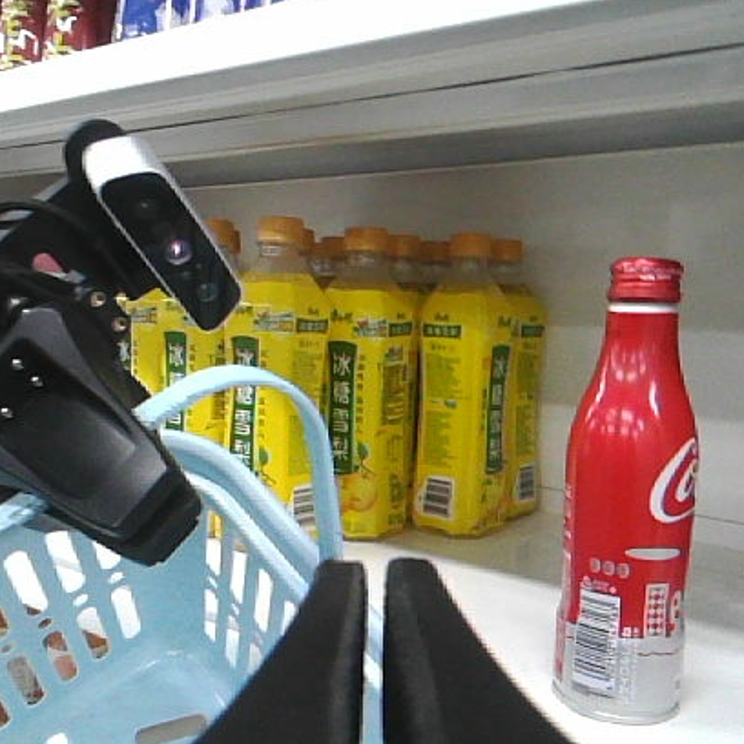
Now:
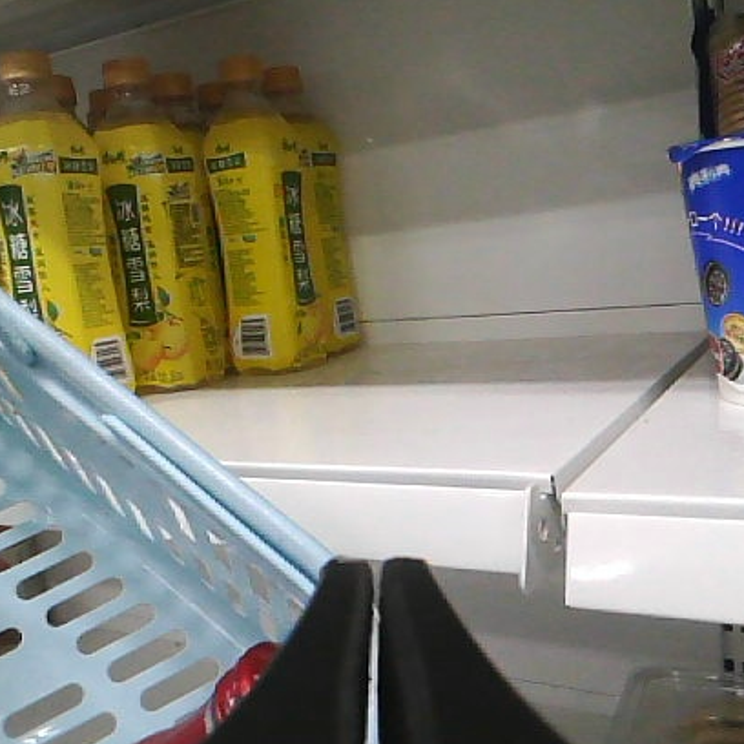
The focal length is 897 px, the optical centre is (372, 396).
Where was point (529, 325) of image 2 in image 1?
[718, 532]
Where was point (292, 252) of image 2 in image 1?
[489, 422]
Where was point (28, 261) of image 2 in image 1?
[250, 407]
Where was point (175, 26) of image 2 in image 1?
[407, 176]
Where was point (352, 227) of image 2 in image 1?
[545, 391]
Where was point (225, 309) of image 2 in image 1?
[413, 462]
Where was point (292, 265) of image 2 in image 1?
[487, 434]
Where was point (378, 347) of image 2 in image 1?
[550, 517]
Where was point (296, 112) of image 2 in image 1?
[513, 282]
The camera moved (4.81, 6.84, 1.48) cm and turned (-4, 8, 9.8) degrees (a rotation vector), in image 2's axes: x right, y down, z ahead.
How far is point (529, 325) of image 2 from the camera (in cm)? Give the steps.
Match in image 1: (718, 532)
Lens distortion: small
Without the rotation = (718, 532) rotated by (4, -8, -9.8) degrees = (591, 417)
Parallax in y = 417 − 325 = 92 px
Pixels from centre = 417 − 396 = 21 px
Depth = (focal length × move down − pixels from centre × move ahead) / parallax = (897 × 6.84 − 21 × 1.48) / 92 = (6135.48 − 31.08) / 92 = 6104.4 / 92 = 66.4 cm
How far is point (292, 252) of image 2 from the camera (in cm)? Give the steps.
Match in image 1: (489, 422)
Lens distortion: small
Without the rotation = (489, 422) rotated by (4, -8, -9.8) degrees = (361, 350)
Parallax in y = 350 − 252 = 98 px
Pixels from centre = 350 − 396 = -46 px
Depth = (focal length × move down − pixels from centre × move ahead) / parallax = (897 × 6.84 − (-46) × 1.48) / 98 = (6135.48 − (-68.08)) / 98 = 6203.56 / 98 = 63.3 cm
